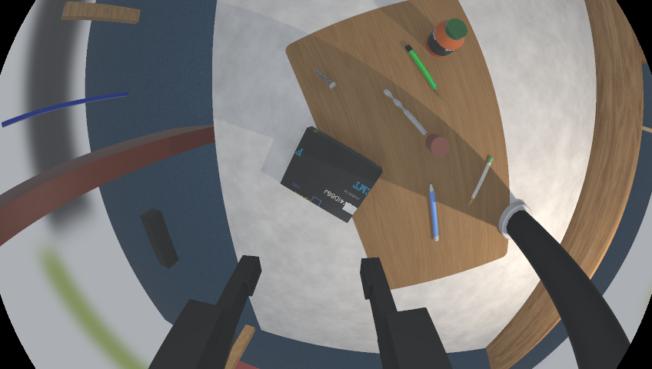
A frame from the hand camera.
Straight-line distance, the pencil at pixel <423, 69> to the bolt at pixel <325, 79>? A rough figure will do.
approximately 7 in
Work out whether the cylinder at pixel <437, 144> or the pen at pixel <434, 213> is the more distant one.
the pen
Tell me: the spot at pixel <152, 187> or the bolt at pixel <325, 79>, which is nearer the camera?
the bolt at pixel <325, 79>
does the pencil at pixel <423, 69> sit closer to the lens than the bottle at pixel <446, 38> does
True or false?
false
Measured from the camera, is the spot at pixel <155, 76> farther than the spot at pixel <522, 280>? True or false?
true
